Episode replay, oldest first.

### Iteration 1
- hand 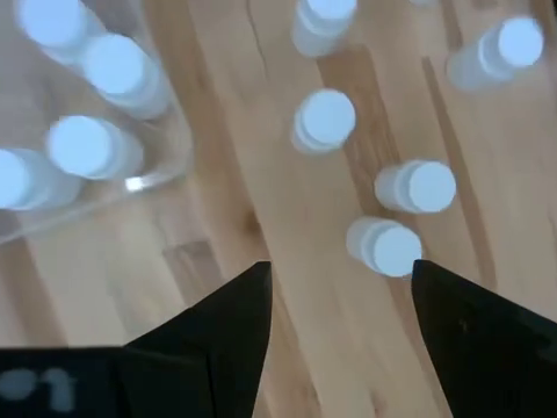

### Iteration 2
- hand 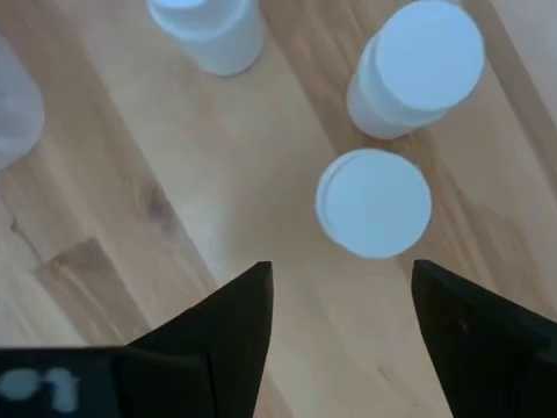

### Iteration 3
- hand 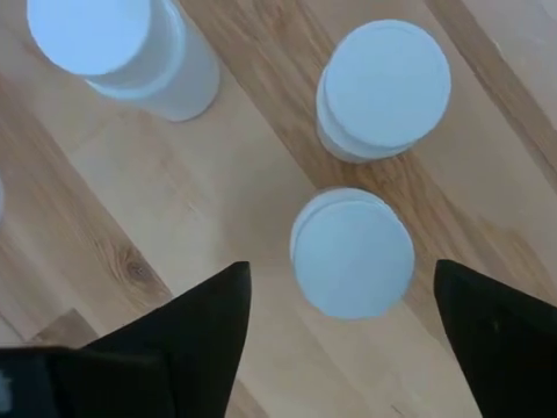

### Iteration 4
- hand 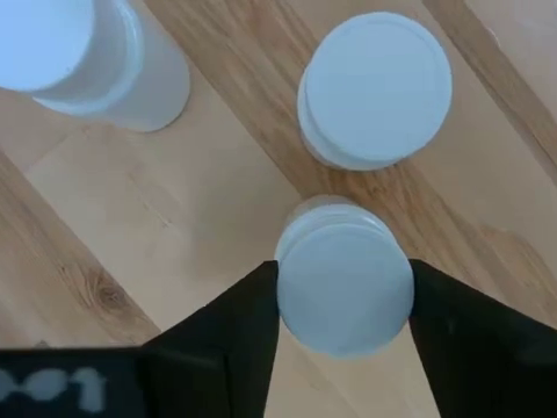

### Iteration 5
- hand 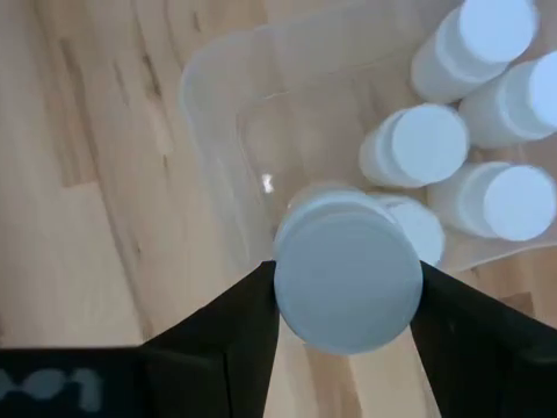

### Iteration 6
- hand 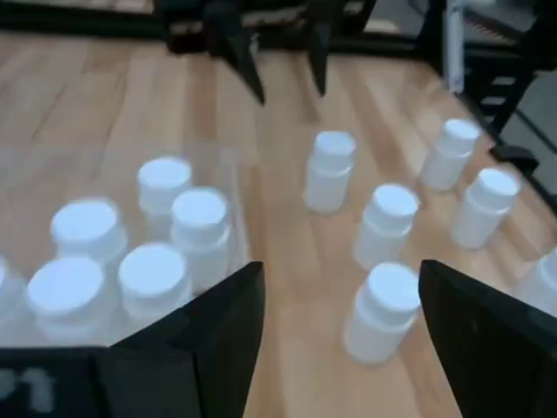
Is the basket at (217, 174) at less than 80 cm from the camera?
yes
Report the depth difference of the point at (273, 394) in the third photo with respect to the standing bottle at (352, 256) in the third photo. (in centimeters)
around 8 cm
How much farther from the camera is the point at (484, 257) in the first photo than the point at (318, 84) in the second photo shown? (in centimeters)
14 cm
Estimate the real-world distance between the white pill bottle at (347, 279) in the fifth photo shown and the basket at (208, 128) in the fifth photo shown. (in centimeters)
around 18 cm
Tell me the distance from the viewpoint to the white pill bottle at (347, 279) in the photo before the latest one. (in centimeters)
around 9 cm
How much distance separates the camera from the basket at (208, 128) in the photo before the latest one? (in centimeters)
around 25 cm
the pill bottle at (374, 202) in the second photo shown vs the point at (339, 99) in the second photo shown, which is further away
the point at (339, 99) in the second photo shown
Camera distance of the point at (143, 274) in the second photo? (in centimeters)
around 20 cm
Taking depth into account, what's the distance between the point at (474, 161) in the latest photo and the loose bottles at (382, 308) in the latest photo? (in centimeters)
around 32 cm
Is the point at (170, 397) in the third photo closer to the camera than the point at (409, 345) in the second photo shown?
yes
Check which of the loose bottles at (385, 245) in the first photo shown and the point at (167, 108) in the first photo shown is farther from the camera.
the point at (167, 108) in the first photo shown
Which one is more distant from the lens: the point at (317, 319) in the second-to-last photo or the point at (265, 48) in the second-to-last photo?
the point at (265, 48) in the second-to-last photo
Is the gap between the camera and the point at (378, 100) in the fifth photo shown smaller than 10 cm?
no
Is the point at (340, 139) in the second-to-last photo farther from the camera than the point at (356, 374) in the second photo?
yes
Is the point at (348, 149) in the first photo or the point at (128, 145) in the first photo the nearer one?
the point at (128, 145) in the first photo
